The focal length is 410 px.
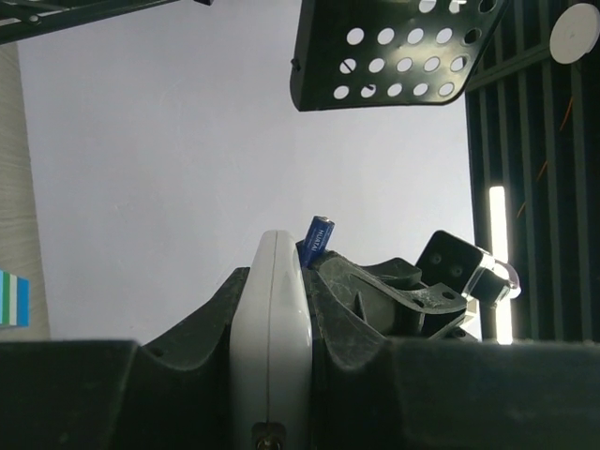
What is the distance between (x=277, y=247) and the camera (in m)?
0.14

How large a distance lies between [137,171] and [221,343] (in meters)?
0.75

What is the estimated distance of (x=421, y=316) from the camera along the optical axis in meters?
0.23

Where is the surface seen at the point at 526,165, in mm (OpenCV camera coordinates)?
(1226, -323, 2246)

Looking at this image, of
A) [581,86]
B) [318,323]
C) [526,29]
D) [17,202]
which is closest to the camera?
[318,323]

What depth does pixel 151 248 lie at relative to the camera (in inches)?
30.31

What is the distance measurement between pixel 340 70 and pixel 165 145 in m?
0.38

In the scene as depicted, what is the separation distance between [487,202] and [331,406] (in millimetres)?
2817

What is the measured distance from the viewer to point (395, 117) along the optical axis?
36.24 inches

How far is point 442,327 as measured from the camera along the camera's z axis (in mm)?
241

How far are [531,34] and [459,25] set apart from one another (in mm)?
2036

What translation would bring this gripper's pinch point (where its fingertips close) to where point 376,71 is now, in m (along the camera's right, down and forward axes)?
(0.119, -0.238, 0.436)

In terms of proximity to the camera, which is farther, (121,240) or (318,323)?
(121,240)

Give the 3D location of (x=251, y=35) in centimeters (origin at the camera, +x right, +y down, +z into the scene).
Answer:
(-9.8, -38.4, 81.4)

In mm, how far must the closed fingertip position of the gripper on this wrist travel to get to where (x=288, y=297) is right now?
59

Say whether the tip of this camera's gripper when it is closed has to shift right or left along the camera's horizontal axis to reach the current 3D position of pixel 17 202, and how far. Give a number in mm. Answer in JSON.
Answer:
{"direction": "left", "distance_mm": 435}

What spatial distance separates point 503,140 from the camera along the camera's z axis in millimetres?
2408

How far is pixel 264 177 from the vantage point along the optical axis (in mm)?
835

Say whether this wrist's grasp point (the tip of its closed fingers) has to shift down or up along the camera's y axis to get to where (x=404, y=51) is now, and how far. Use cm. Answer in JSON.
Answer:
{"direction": "up", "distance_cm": 26.0}

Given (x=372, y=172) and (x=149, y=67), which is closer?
(x=149, y=67)

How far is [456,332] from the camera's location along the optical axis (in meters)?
0.25

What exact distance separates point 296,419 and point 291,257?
57 millimetres

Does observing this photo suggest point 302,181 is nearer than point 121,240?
No

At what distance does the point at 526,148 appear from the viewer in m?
2.23

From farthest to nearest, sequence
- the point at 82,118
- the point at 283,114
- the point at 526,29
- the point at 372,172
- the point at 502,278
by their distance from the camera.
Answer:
the point at 526,29
the point at 372,172
the point at 283,114
the point at 82,118
the point at 502,278

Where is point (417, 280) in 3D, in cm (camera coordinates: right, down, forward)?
(7.8, 3.7, 27.3)

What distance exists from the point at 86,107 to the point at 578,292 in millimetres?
2366
